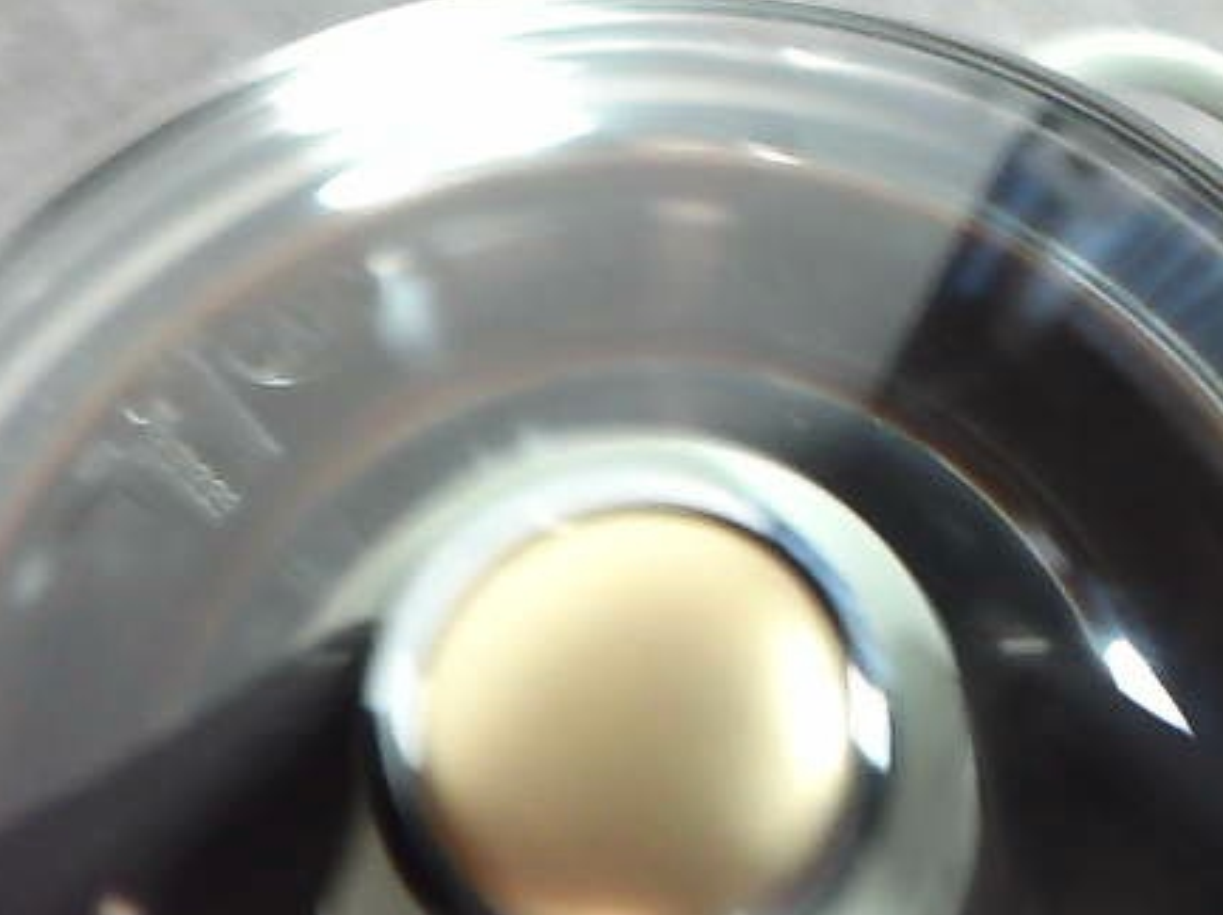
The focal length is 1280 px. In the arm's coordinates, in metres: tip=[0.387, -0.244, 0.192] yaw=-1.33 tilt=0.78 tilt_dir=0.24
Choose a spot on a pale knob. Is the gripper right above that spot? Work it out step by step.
Pale knob: pixel (634, 738)
Spot straight below the gripper: (678, 656)
Gap right in the picture ≈ -0.004 m
Gap up in the picture ≈ -0.011 m
Picture right, in the arm's axes = (cos(yaw), sin(yaw)) = (cos(-1.33), sin(-1.33)) = (0.238, -0.971)
Picture up, in the arm's axes = (-sin(yaw), cos(yaw)) = (0.971, 0.238)
Move = gap right × picture right + gap up × picture up = -0.004 × (0.238, -0.971) + (-0.011) × (0.971, 0.238) = (-0.012, 0.001) m
Target = tip + move = (0.387, -0.244) + (-0.012, 0.001) = (0.375, -0.243) m
Distance to move = √((-0.012)² + 0.001²) = 0.012 m
Lined up (within 0.02 m)? 0.012 < 0.02, so yes
